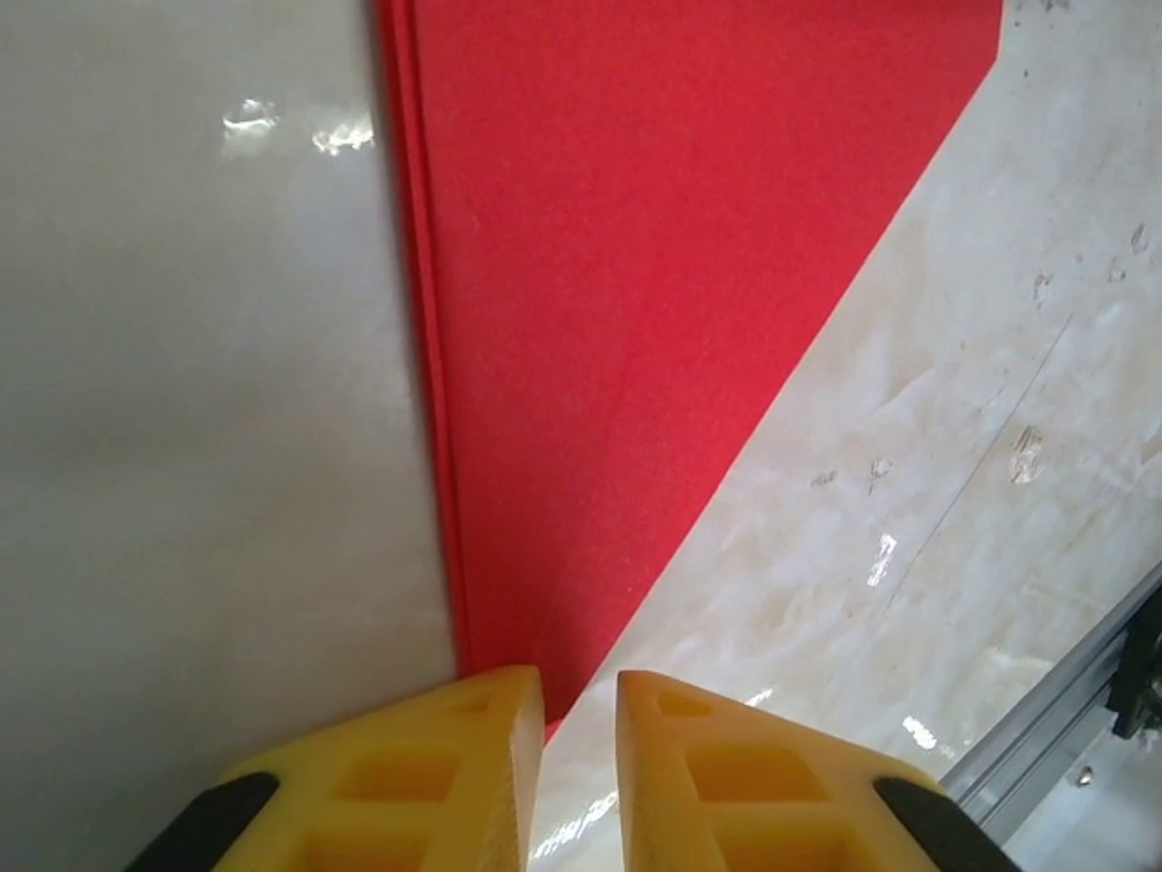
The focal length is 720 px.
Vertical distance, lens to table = 6.4 cm
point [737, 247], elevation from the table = 0.0 cm
